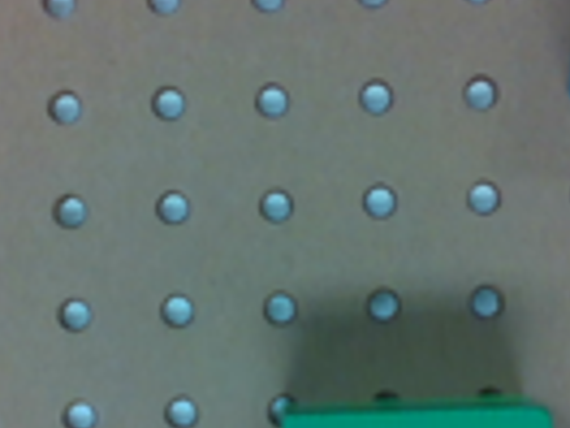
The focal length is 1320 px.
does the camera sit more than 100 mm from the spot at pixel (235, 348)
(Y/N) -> Y
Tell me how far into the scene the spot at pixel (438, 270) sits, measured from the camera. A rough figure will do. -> In camera coordinates, the spot at pixel (438, 270) has a depth of 316 mm.
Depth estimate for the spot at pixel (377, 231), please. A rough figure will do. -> The depth of the spot at pixel (377, 231) is 316 mm.
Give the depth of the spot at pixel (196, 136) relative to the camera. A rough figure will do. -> The camera sees the spot at pixel (196, 136) at a depth of 316 mm.
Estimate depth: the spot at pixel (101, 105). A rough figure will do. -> Measured from the camera, the spot at pixel (101, 105) is 316 mm away.
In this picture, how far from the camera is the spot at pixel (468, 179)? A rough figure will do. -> The distance from the camera to the spot at pixel (468, 179) is 317 mm.
